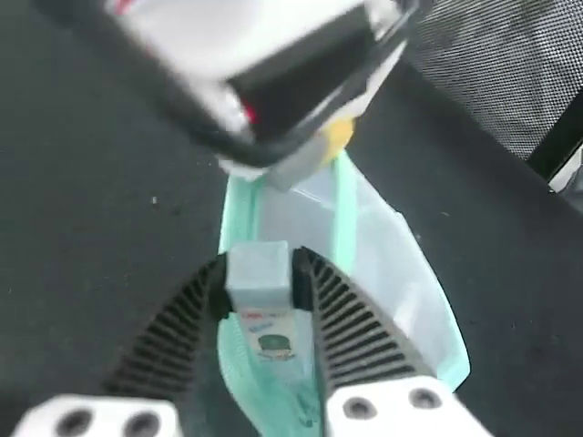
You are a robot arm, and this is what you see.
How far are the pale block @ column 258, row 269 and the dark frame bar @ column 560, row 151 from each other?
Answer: 53.0 centimeters
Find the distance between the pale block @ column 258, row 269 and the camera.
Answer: 12.3 centimeters
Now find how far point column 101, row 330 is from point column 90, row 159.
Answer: 12.6 centimeters
